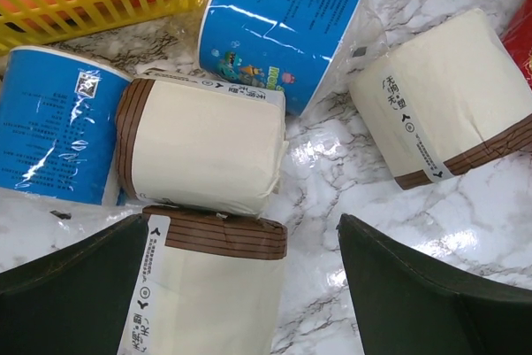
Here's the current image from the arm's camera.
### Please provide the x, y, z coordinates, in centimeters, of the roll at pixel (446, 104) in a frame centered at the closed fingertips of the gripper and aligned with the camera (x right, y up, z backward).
(14.8, 7.5, -10.5)

